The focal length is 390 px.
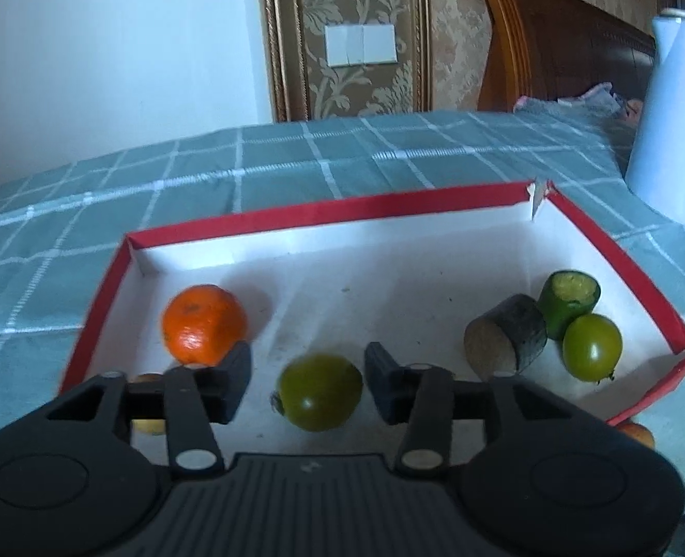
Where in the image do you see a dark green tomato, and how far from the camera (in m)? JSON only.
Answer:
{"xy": [320, 392], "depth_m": 0.127}

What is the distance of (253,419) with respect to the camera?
6.43 inches

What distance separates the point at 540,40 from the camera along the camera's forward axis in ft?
2.835

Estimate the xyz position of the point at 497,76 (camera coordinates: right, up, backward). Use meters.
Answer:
(0.437, 0.540, -0.889)

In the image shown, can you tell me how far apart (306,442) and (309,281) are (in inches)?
4.26

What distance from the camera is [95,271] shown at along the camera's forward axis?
0.256 meters

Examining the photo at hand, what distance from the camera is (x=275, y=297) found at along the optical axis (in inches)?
8.93

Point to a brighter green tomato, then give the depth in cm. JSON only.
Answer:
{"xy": [593, 347], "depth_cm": 15.5}

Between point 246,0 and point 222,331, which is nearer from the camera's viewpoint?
point 222,331

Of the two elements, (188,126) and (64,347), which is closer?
(64,347)

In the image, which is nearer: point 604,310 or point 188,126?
point 604,310

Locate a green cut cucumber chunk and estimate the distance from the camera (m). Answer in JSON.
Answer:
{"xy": [569, 302], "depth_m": 0.176}

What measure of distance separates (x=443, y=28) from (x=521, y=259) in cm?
87.0

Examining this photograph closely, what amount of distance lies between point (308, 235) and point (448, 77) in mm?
895

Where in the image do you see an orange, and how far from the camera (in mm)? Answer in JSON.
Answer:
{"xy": [204, 324], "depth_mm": 170}

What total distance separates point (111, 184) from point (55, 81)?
422 mm

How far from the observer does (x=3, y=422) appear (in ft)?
0.469

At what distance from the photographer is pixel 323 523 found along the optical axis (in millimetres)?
48

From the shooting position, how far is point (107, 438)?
0.194 feet

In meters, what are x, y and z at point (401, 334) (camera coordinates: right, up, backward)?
(0.032, -0.030, -0.204)

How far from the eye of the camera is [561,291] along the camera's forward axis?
183 mm
